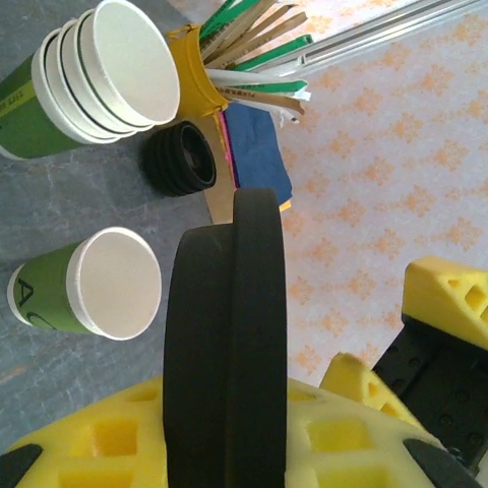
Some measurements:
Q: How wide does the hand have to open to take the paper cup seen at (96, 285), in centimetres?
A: 7.2 centimetres
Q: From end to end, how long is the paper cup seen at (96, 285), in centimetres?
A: 12.3 centimetres
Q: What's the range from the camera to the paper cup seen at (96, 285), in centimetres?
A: 29.4 centimetres
